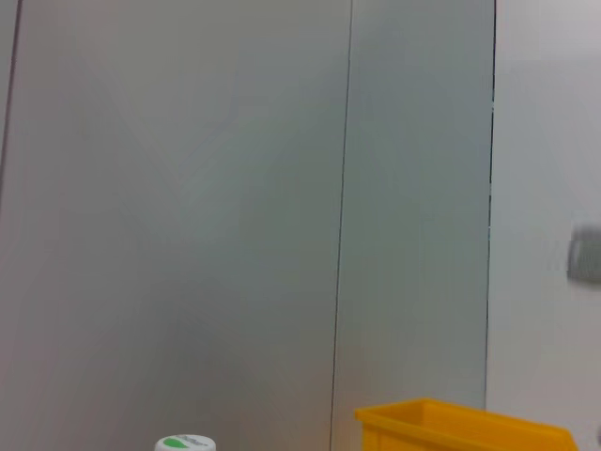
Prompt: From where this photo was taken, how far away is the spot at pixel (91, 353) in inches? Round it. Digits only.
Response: 19

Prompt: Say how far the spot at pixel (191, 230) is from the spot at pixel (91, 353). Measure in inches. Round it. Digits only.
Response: 6

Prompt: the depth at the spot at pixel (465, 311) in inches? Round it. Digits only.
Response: 37

